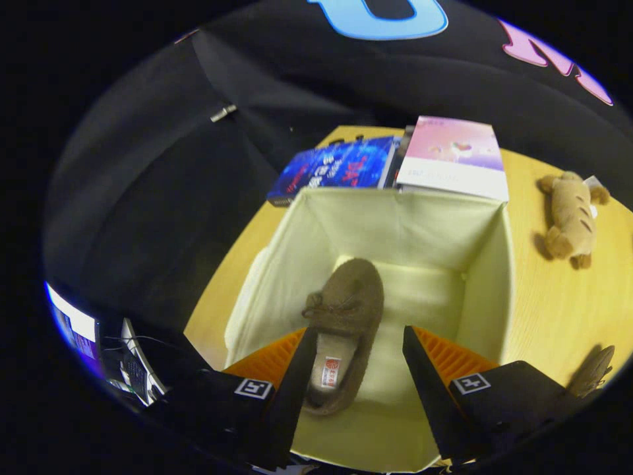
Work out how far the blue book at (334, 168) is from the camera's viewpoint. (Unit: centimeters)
39.9 centimeters
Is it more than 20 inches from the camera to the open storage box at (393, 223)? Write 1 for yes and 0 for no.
0
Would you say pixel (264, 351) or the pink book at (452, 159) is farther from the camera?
the pink book at (452, 159)
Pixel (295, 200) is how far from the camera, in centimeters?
21.6 centimeters
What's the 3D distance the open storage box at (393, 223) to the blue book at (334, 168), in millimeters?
240 millimeters
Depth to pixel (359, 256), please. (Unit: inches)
11.9 inches
